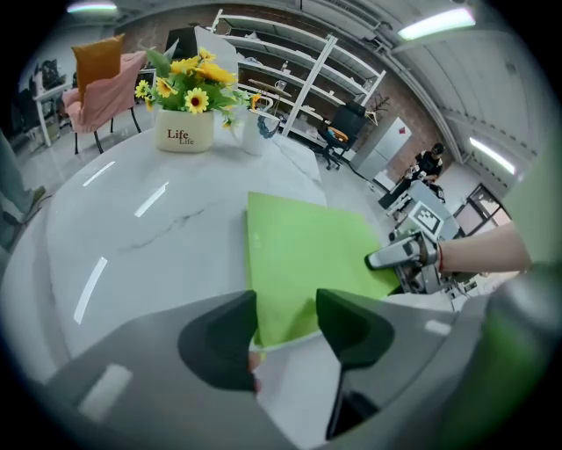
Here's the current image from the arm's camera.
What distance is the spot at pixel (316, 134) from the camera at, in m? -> 2.281 m
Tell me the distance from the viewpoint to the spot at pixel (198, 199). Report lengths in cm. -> 15.7 cm
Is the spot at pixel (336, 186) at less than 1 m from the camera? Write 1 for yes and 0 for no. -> 0
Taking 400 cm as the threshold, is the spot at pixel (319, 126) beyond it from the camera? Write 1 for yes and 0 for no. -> 0
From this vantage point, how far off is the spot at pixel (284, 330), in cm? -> 8.8 cm
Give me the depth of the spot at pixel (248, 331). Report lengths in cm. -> 7.2 cm
